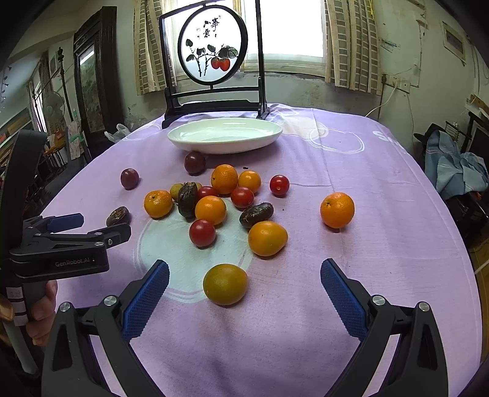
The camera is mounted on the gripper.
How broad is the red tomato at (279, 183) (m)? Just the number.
0.028
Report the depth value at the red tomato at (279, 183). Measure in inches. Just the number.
10.2
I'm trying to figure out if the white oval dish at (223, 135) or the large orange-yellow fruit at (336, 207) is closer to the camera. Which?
large orange-yellow fruit
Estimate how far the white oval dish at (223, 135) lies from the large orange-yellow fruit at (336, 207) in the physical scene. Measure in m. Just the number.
0.343
